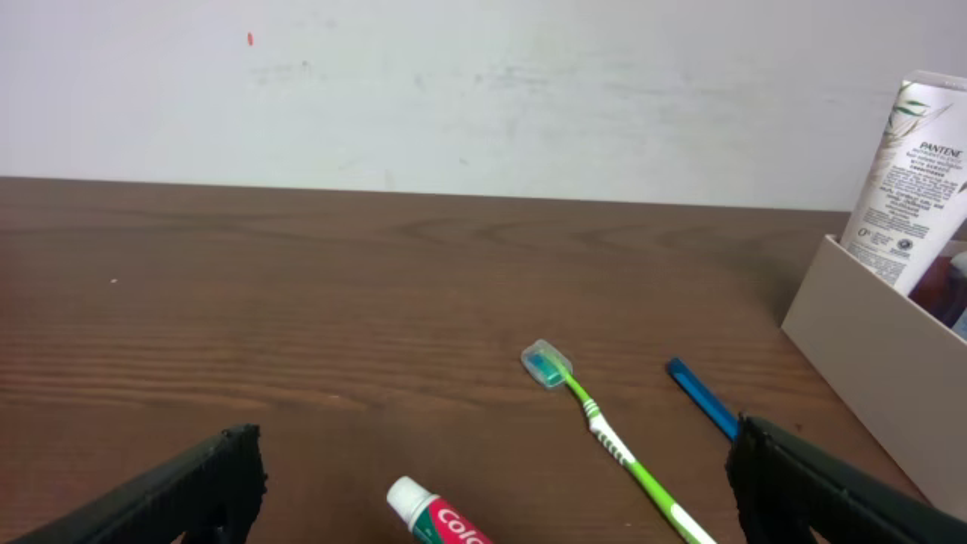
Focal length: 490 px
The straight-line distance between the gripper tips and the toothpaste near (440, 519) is 16.1 cm.
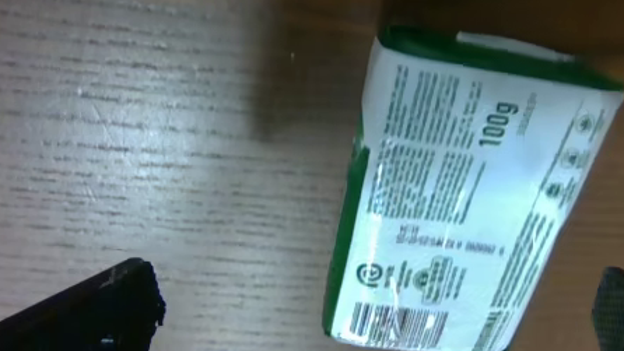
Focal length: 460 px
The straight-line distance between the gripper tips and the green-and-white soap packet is 3.1 cm.
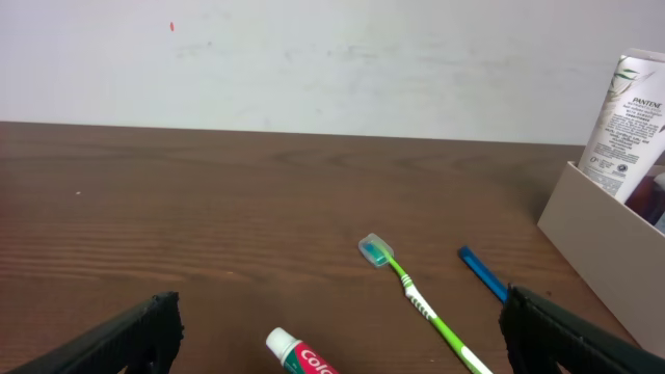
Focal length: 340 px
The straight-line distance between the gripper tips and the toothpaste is 16.2 cm.
